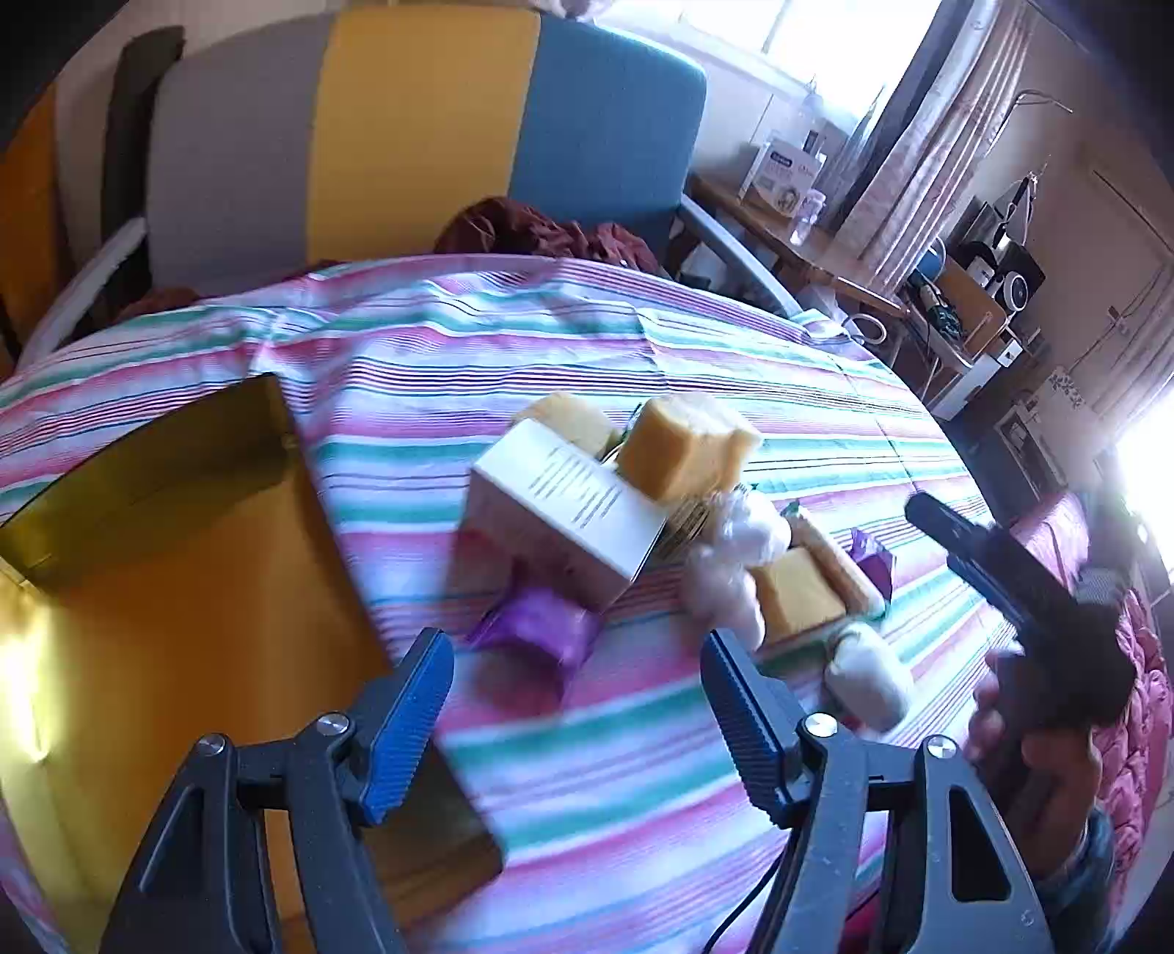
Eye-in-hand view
Which side of the yellow sponge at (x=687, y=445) is the purple packet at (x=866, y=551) on in the image, left or right?
Answer:
right
The white carton at (x=544, y=501) is fixed in place; which horizontal direction should the purple packet be shifted to reach it?
Answer:
left
The gripper's maximum opening is 4 centimetres. Is the white carton at (x=544, y=501) narrow enough to go between the fingers?
Answer:
No
